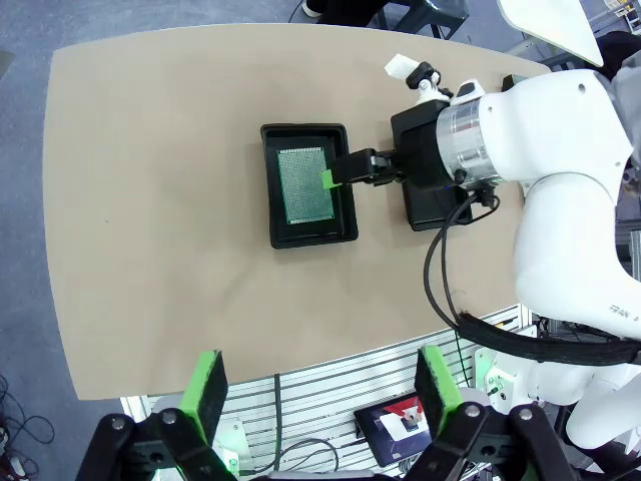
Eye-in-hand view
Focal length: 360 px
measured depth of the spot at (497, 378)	814 millimetres
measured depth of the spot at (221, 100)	534 millimetres
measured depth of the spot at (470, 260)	673 millimetres
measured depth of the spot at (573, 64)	1842 millimetres
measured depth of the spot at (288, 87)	567 millimetres
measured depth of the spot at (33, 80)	1083 millimetres
